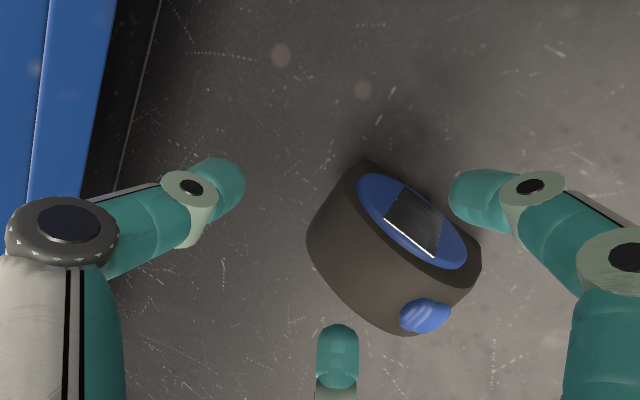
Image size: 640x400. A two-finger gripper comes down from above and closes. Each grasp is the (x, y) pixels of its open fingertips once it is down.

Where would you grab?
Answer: [[358, 317], [446, 167]]

